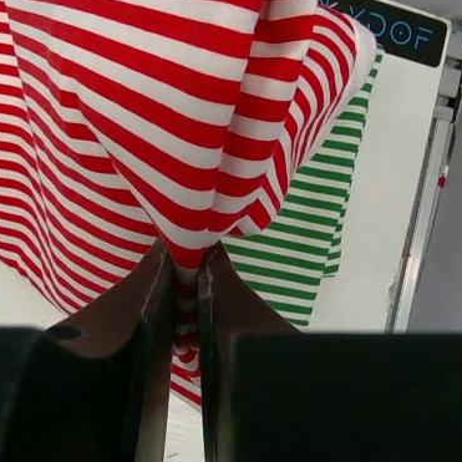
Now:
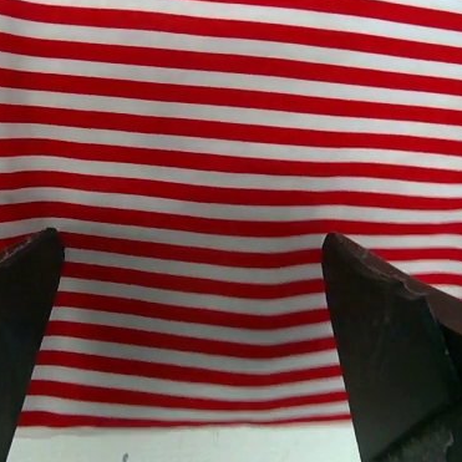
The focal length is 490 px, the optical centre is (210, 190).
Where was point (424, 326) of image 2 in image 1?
on the gripper
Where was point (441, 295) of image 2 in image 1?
on the gripper
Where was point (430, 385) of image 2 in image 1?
on the gripper
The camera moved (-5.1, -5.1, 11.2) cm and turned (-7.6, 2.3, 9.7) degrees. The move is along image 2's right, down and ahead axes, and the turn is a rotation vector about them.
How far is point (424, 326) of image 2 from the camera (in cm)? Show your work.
Same point in image 1: it moves with the camera, so can't triangulate
Depth by eye: about 8.1 cm
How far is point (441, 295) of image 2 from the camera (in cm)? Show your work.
Same point in image 1: it moves with the camera, so can't triangulate
Depth by eye: about 9.6 cm
